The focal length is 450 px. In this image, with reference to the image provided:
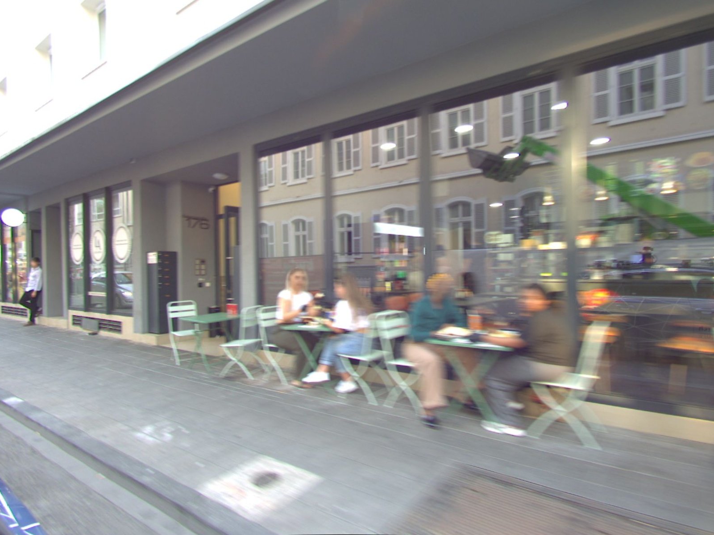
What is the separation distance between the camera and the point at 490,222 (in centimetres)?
1628

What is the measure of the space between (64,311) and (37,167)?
364cm

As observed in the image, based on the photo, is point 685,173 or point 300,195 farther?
point 685,173

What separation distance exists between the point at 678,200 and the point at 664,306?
94.6 inches

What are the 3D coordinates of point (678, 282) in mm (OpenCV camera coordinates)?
(4736, 221, 6677)

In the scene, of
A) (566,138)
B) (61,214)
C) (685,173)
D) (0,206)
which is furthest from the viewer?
(0,206)

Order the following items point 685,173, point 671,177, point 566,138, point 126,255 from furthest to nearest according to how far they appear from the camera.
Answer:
point 126,255 → point 685,173 → point 671,177 → point 566,138

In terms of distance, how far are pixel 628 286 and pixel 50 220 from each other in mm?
13312

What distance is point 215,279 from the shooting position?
9110 millimetres

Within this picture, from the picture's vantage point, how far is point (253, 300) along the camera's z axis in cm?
634

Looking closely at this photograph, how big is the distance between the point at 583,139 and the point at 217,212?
721cm

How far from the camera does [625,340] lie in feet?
11.0

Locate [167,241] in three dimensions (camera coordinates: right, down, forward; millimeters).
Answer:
(-3806, -507, 8832)

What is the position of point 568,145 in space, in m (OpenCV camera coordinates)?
(1.82, -1.03, 3.88)

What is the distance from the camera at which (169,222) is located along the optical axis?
8.77 meters

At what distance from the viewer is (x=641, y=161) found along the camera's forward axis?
13399mm

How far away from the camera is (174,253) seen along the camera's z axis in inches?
337

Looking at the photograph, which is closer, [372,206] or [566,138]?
[566,138]

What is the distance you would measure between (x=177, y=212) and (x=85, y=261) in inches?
124

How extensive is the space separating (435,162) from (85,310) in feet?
29.9

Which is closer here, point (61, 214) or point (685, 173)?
point (685, 173)

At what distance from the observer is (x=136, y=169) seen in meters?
8.54

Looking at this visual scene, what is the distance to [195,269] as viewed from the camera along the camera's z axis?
8817 millimetres
